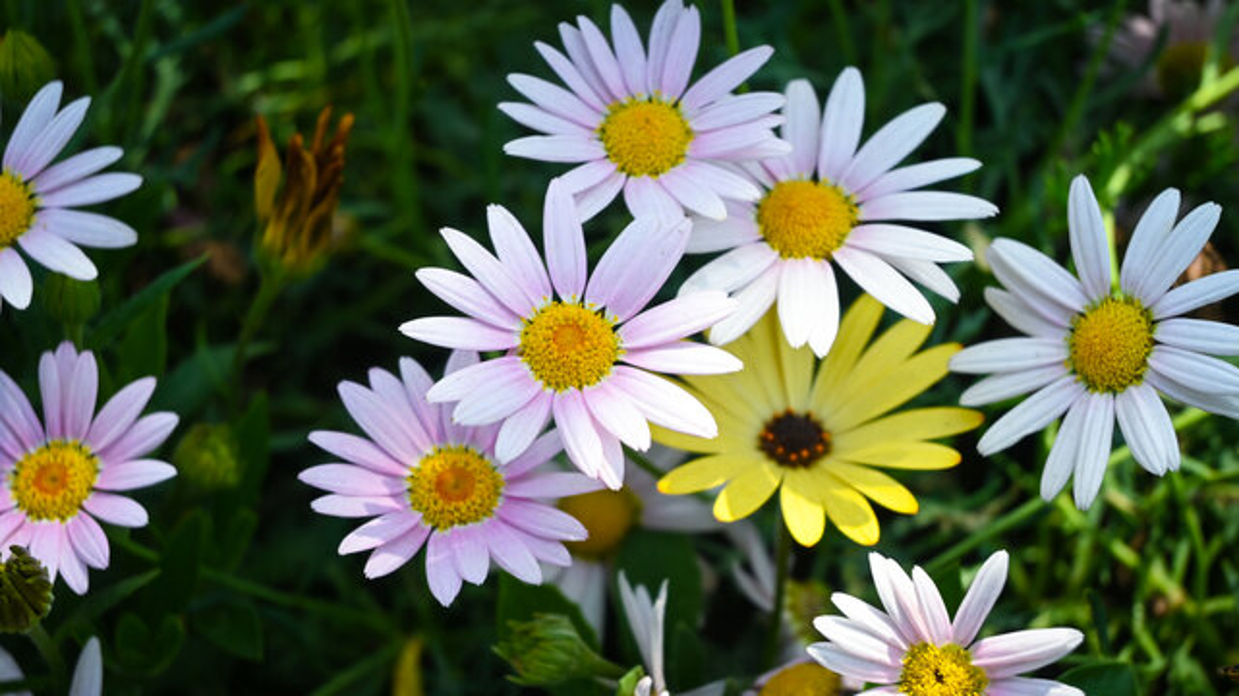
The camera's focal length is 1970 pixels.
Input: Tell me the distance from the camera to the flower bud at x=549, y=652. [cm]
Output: About 32 cm.
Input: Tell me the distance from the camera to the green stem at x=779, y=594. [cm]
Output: About 34 cm.
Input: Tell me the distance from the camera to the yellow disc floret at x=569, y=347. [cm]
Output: About 31 cm.
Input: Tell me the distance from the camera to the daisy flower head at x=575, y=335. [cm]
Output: About 31 cm.
